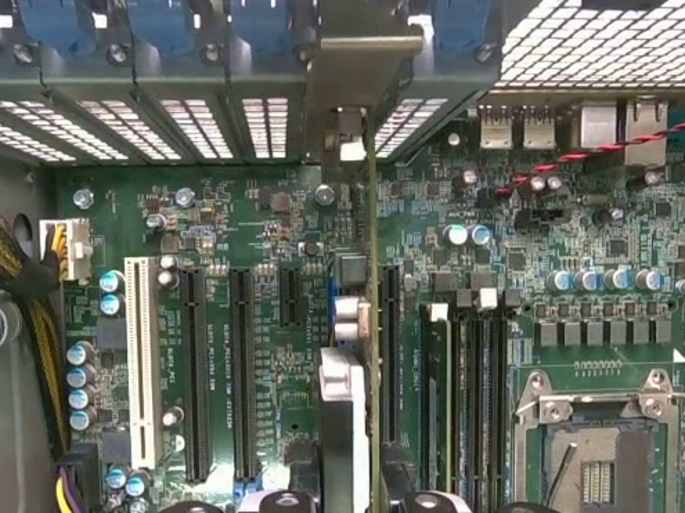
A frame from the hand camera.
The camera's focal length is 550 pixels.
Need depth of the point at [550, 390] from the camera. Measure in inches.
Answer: 9.6 inches.
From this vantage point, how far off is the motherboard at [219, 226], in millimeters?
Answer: 229 millimeters.
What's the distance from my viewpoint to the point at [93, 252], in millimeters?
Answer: 223 millimeters.
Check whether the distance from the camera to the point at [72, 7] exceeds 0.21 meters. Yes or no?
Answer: No.
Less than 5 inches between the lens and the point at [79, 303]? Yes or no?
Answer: No.
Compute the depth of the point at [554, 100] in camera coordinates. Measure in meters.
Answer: 0.215 meters.
